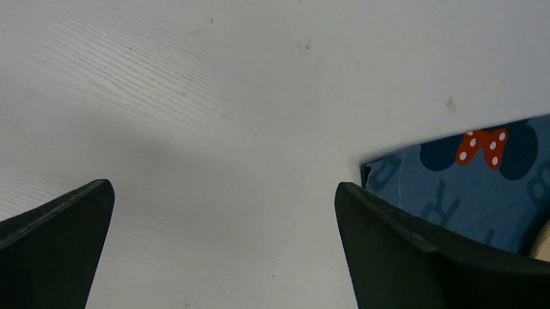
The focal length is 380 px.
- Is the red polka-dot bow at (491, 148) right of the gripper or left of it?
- right
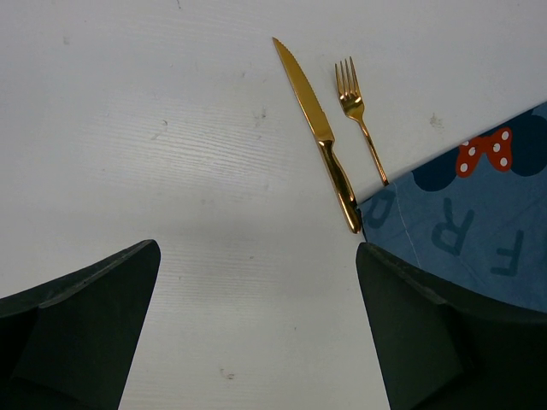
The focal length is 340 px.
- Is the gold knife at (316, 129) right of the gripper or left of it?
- right
